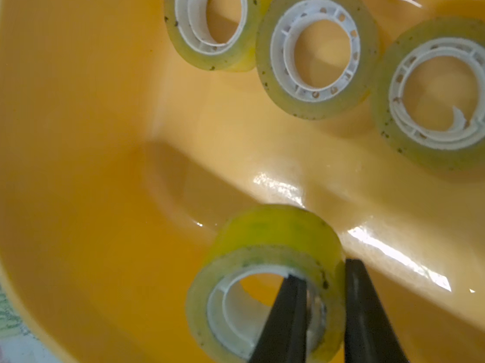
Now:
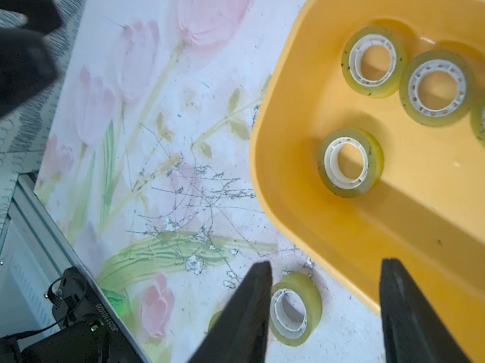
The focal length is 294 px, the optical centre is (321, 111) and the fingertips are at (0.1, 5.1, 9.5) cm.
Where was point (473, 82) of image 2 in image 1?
[372, 36]
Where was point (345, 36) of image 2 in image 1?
out of view
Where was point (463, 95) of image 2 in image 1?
[358, 59]
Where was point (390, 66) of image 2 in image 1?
[242, 16]
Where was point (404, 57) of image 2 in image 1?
out of view
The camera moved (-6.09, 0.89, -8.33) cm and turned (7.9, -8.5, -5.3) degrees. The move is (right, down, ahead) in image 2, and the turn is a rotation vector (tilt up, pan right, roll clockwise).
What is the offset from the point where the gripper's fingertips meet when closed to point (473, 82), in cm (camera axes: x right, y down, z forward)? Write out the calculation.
In image 1: (372, 36)
Lens distortion: small
With the camera's turn undone = (372, 36) rotated by (-7.9, 8.5, 5.3) degrees = (422, 83)
Shift in x = 422 − 473 = -51 px
Pixels from centre = 422 − 321 = 101 px
Depth = (focal length × move right − pixels from centre × move ahead) / shift = (294 × (-6.09) − 101 × (-8.33)) / (-51) = (-1790.46 − (-841.33)) / (-51) = -949.13 / (-51) = 18.6 cm
Right of the camera = (x − centre x) × depth / focal length = (473 − 321) × 18.6 / 294 = 9.6 cm
Down from the camera = (y − centre y) × depth / focal length = (82 − 111) × 18.6 / 294 = -1.8 cm
From the fingertips = (right, down, depth) − fingertips = (9.6, -1.8, 18.6) − (0.1, 5.1, 9.5) = (9.5, -6.9, 9.1) cm
If I closed now, would that point be between the fingertips? no
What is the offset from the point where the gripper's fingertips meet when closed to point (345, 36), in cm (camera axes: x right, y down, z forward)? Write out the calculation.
In image 1: out of view, so can't triangulate
Depth by eye ≈ 23.0 cm
Right of the camera ≈ 1.9 cm
Down from the camera ≈ -5.5 cm
From the fingertips = (right, down, depth) − fingertips = (1.9, -5.5, 23.0) − (0.1, 5.1, 9.5) = (1.8, -10.6, 13.5) cm
If I closed now, would that point be between the fingertips? no
